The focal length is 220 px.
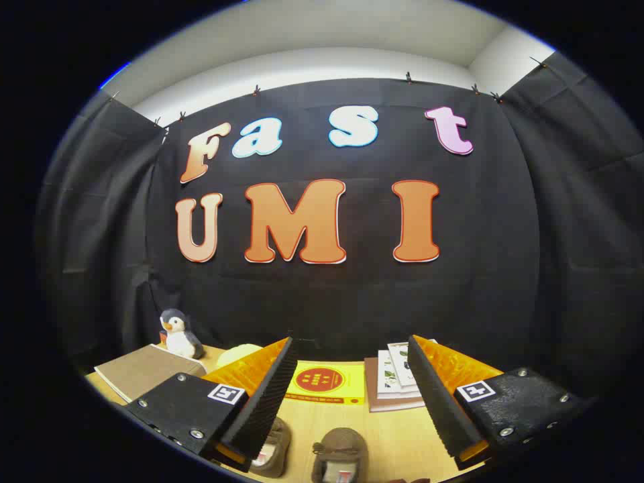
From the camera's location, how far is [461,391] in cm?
5.5

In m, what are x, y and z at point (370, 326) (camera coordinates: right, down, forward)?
(0.155, 0.325, 0.671)

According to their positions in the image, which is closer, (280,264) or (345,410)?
(345,410)

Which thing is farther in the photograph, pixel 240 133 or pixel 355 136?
pixel 240 133

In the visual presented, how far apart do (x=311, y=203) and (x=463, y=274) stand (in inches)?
23.14

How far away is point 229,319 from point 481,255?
39.21 inches

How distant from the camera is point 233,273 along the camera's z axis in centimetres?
77.2

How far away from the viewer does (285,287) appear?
28.64 inches

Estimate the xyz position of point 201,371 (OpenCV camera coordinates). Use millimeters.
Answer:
(-269, 302, 332)

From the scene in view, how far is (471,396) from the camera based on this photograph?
0.049m

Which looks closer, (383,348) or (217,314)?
(383,348)

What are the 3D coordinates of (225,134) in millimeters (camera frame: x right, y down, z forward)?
(-469, -569, 846)

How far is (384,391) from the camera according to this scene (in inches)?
14.16

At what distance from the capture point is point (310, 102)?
2.519 ft

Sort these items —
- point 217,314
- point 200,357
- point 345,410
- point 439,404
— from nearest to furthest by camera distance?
point 439,404, point 345,410, point 200,357, point 217,314

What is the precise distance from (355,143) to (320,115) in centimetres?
22.7

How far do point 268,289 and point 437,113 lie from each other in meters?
1.034

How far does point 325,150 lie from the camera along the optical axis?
2.399 ft

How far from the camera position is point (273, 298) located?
73.7 cm

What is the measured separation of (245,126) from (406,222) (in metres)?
0.833

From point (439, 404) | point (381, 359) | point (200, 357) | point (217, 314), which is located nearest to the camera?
point (439, 404)

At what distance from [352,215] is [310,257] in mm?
205

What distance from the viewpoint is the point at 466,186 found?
646 mm
